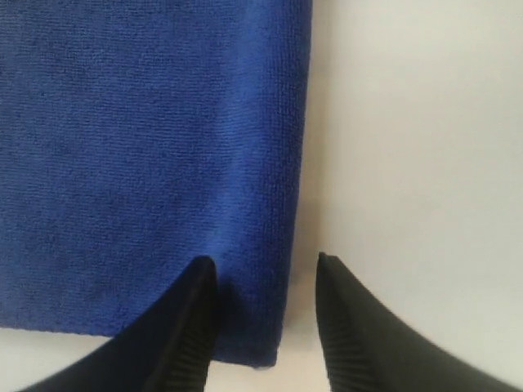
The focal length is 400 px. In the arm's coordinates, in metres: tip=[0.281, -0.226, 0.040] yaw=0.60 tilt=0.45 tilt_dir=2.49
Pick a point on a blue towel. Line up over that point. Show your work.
Blue towel: at (151, 113)
Going straight down, the gripper lands at: (265, 285)
Error right in the image ≈ -0.042 m
Error up in the image ≈ 0.057 m
Image right, in the arm's axes = (cos(yaw), sin(yaw)) = (cos(0.60), sin(0.60)) = (0.825, 0.565)
Image up, in the arm's axes = (-sin(yaw), cos(yaw)) = (-0.565, 0.825)
Move = error right · image right + error up · image up = -0.042 · (0.825, 0.565) + 0.057 · (-0.565, 0.825) = (-0.067, 0.023) m
New position = tip + move = (0.281, -0.226) + (-0.067, 0.023) = (0.214, -0.203) m
Length of the move = √((-0.067)² + 0.023²) = 0.071 m
Lined up to begin with (within 0.02 m)? 0.071 ≥ 0.02, so no
